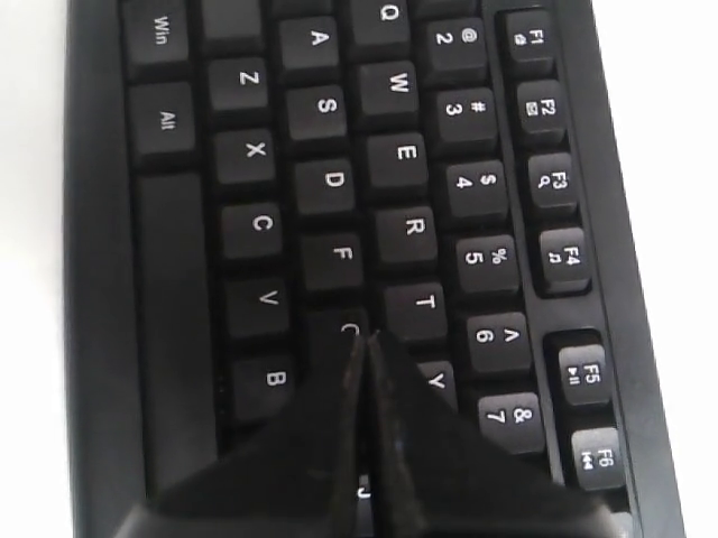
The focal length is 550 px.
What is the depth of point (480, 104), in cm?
13.8
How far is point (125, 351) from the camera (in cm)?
13.2
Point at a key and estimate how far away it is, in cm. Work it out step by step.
Location: (163, 135)
Endpoints: (159, 84), (165, 167)
Apparent size = sqrt((165 - 159)^2 + (167 - 84)^2) = 83 px
Actual size ≈ 2.1 cm
Depth = focal length * actual size / apparent size = 550 * 2.1 / 83 = 13.9 cm
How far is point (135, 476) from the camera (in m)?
0.13
